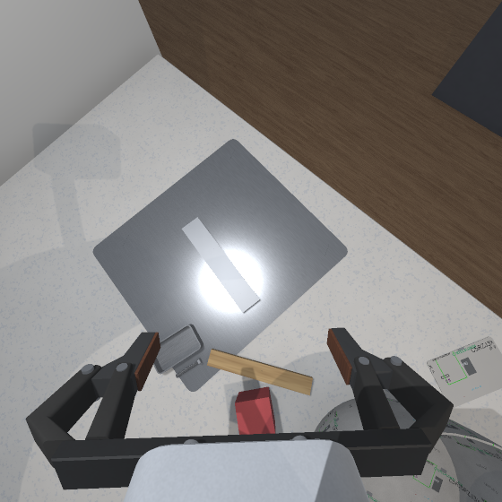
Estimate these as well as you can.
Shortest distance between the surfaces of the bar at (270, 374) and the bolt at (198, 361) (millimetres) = 7
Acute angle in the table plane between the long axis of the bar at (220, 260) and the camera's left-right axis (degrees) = 53
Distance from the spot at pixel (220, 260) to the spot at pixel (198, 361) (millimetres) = 133
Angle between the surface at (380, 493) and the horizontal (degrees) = 0
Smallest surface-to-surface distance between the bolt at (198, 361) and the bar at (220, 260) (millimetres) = 79
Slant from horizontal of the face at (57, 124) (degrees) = 90
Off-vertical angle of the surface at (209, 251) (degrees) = 90
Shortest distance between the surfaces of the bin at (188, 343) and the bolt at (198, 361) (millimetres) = 8
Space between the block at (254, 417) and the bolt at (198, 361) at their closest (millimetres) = 57
